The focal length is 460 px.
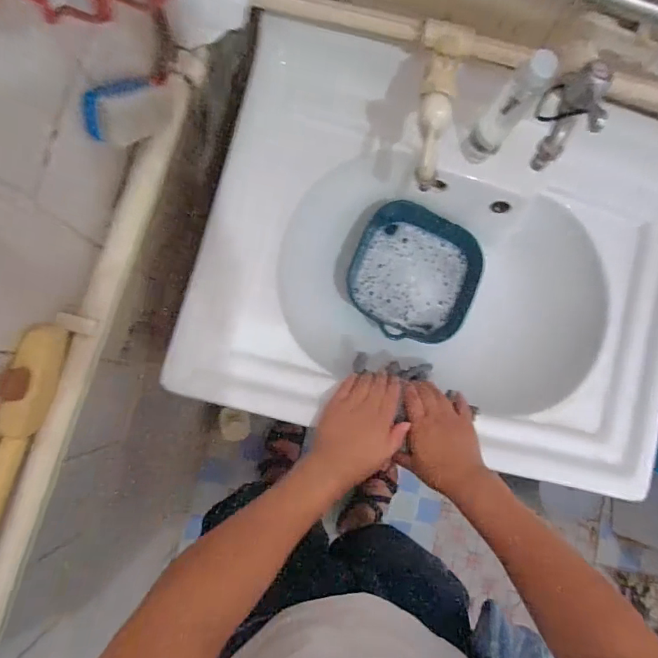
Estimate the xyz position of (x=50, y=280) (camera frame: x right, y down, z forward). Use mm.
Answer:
(-218, -37, 382)

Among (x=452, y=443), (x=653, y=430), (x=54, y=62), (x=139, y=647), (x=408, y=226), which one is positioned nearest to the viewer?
(x=139, y=647)

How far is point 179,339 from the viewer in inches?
20.52

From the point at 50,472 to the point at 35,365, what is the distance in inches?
3.67

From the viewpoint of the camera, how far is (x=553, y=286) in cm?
61.8

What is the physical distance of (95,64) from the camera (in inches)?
14.92

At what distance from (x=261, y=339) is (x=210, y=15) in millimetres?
332

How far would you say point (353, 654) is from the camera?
1.090 ft

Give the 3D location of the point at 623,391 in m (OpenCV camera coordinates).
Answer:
(0.386, 0.082, 0.564)

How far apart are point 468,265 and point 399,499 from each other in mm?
816

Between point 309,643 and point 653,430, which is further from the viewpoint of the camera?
point 653,430

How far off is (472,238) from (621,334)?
23.9 centimetres

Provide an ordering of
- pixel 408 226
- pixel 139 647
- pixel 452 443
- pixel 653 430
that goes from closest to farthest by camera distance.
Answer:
1. pixel 139 647
2. pixel 452 443
3. pixel 653 430
4. pixel 408 226

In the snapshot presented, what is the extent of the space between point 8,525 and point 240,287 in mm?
305

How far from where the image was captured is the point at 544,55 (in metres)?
0.41

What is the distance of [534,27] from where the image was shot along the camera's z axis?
0.48 meters

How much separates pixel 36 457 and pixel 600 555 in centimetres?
155.0

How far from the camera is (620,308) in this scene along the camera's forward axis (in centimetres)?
58.7

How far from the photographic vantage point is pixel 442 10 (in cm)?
49.5

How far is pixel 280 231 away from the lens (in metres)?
0.56

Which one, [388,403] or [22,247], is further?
[388,403]

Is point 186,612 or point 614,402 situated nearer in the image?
point 186,612

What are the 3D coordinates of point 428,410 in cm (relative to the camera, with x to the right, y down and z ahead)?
(11.7, 9.5, 52.1)
